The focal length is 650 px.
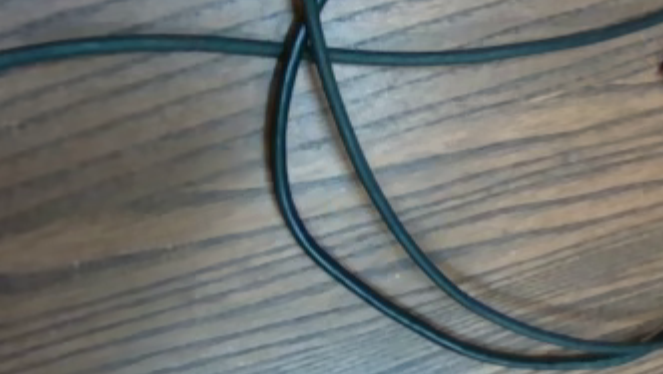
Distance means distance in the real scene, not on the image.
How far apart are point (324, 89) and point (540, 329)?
0.11 m

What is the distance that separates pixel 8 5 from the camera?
180mm

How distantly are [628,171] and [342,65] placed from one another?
0.347 feet

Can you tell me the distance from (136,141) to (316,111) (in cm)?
4.9

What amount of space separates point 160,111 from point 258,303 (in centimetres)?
6.1

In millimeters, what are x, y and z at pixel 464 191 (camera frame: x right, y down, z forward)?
(43, 1, 207)

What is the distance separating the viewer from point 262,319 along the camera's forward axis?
0.20 metres

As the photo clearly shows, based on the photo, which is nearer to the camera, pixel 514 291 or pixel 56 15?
pixel 56 15

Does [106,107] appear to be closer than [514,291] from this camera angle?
Yes

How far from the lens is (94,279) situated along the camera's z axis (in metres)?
0.19

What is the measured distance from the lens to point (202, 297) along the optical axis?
0.649 ft

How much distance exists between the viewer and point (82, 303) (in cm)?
19.2

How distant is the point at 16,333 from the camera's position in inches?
7.51

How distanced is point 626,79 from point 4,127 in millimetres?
184

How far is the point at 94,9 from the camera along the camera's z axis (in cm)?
18.3

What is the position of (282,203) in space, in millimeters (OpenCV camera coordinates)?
(-13, 5, 195)

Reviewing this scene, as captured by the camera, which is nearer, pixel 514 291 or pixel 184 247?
pixel 184 247

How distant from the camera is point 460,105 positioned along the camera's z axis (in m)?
0.20

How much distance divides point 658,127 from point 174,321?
172 millimetres

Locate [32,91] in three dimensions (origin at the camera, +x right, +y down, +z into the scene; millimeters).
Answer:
(-74, -23, 184)

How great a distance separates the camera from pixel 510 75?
8.02 inches
